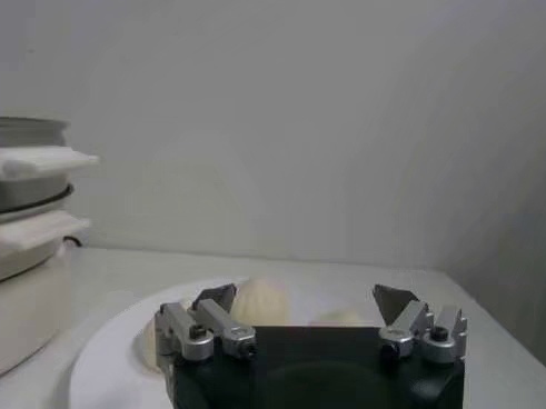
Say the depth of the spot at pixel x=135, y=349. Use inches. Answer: 13.8 inches
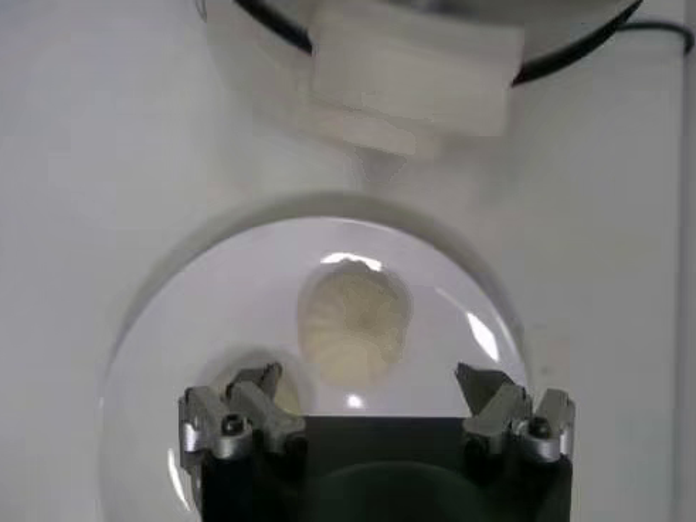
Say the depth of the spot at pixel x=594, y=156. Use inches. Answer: 14.7 inches
